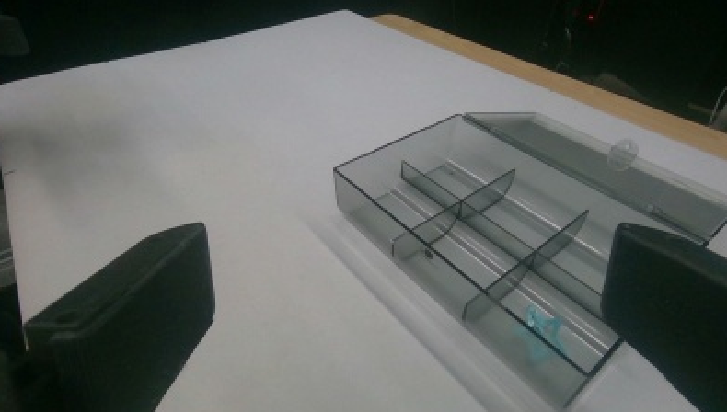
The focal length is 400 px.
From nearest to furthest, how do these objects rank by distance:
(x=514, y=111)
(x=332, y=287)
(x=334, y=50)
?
(x=332, y=287), (x=514, y=111), (x=334, y=50)

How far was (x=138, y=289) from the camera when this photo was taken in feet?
0.206

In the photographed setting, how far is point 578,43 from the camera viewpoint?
1.883 metres

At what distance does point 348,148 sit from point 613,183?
21.9 cm

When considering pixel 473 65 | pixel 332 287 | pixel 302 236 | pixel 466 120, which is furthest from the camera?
pixel 473 65

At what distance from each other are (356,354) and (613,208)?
182mm

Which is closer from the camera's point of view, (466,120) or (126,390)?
(126,390)

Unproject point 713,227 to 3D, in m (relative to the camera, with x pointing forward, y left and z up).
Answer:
(0.278, -0.246, -0.015)

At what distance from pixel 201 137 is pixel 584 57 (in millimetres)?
2022

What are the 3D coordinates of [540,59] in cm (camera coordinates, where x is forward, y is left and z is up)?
(193.7, -85.7, 71.0)

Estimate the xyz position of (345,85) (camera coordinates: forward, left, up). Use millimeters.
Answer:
(461, 21, 138)

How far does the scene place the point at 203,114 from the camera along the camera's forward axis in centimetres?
40.8

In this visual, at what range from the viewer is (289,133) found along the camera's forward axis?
381 mm

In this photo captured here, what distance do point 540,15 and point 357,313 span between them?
201.9 cm

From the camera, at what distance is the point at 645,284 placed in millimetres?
76

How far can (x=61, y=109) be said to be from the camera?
0.415 m

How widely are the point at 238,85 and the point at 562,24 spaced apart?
1.832 meters

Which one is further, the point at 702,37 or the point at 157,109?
the point at 702,37

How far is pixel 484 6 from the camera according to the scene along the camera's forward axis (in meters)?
1.890

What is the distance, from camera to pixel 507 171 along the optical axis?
304mm

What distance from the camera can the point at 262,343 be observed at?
8.51 inches

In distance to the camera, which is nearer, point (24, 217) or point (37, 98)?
point (24, 217)
